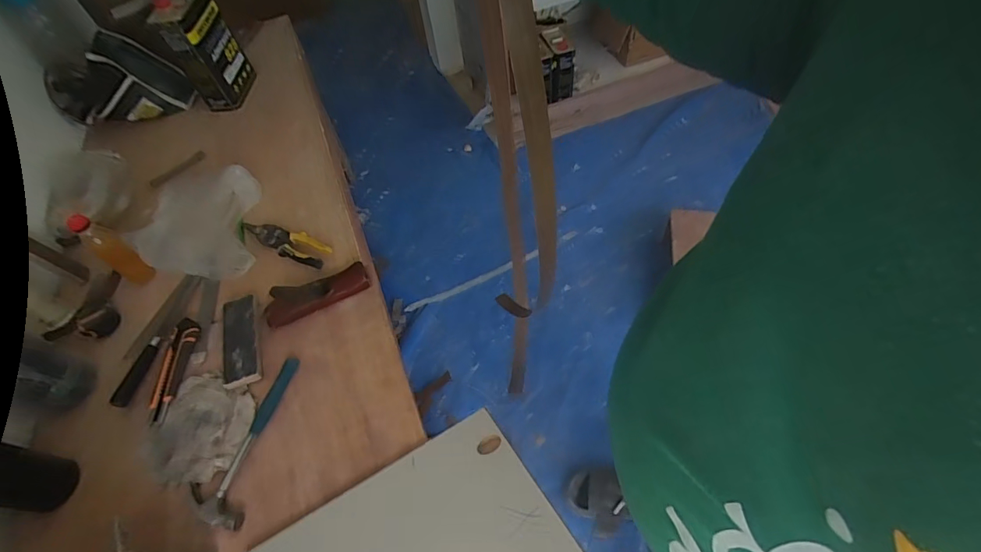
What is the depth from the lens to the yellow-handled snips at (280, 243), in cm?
92.8
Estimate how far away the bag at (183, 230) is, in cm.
94.1
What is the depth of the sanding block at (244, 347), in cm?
81.5
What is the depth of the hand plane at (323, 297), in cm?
84.0
